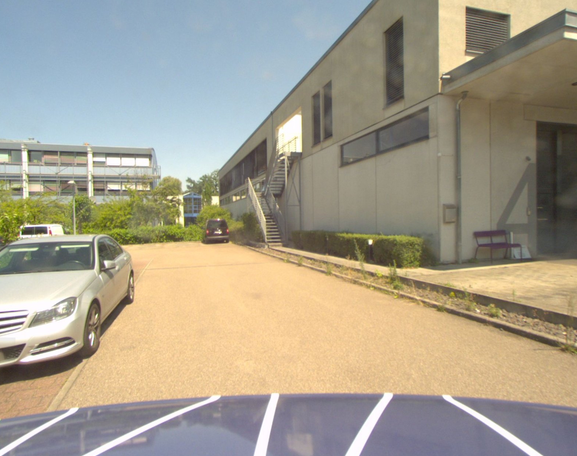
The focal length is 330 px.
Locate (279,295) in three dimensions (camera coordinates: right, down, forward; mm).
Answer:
(-222, 1546, 7673)

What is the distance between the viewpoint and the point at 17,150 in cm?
3312

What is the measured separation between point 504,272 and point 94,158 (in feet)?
127

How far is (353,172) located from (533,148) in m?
5.75

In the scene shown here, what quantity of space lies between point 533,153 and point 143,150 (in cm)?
3594

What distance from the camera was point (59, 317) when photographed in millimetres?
3561

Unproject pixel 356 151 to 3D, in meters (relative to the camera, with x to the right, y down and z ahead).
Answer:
(2.96, -3.39, 14.97)

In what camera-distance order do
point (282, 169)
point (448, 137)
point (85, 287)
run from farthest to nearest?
1. point (282, 169)
2. point (448, 137)
3. point (85, 287)

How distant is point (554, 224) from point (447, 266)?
4775 millimetres

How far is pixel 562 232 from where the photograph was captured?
1135cm

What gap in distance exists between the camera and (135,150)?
36.4 m

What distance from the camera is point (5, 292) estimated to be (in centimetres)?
384

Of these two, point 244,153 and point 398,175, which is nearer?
point 398,175

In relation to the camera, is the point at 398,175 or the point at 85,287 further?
the point at 398,175

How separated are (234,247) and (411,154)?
13688mm

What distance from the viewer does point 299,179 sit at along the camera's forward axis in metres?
18.8

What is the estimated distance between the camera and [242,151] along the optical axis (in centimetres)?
3524

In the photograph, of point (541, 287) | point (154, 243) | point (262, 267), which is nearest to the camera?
point (541, 287)

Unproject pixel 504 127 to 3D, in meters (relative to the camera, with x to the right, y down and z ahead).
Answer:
(6.28, -2.92, 10.01)

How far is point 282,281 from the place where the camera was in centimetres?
956

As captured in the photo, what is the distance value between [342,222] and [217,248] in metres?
9.84

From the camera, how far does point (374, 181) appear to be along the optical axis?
39.9ft
